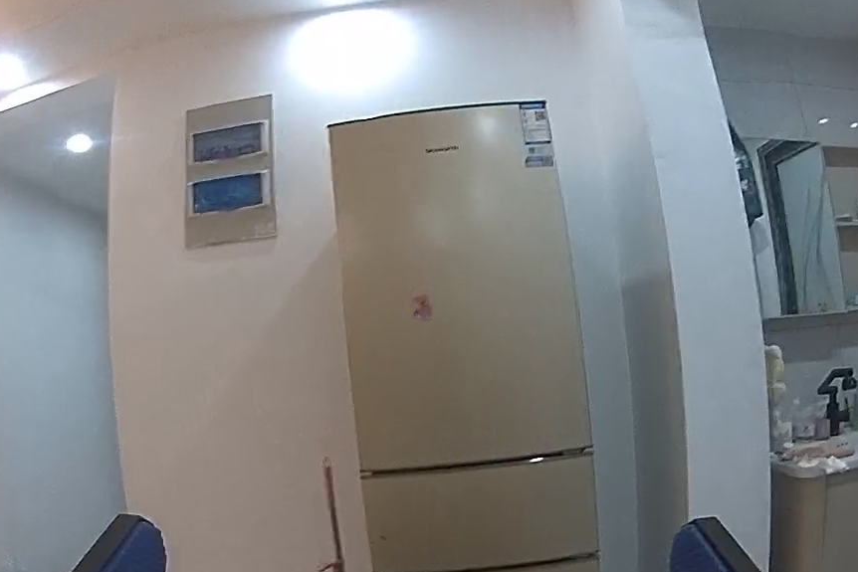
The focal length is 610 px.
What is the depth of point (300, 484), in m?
1.85
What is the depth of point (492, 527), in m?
1.31
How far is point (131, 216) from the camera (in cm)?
195.6
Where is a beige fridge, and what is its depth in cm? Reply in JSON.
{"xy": [465, 351], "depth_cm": 133.8}
